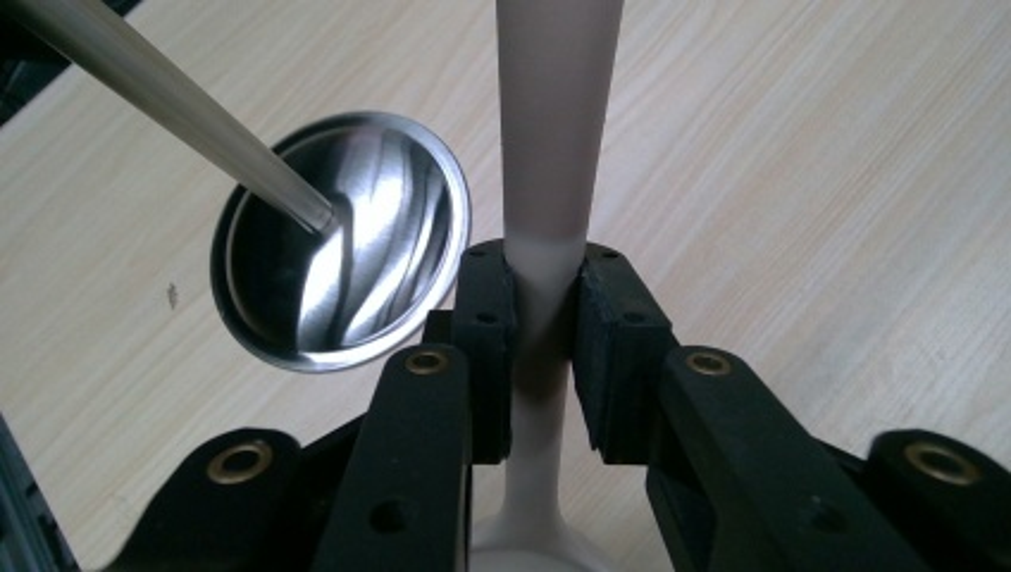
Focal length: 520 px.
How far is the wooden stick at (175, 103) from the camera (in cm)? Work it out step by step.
Real size ~ 1.8 cm
Edges: (160, 125), (192, 80)
Apparent size = sqrt((192 - 160)**2 + (125 - 80)**2) = 55 px
Distance = focal length * real size / apparent size = 520 * 1.8 / 55 = 17.0 cm
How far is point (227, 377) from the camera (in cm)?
26.2
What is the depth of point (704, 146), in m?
0.25
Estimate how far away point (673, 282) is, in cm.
23.2
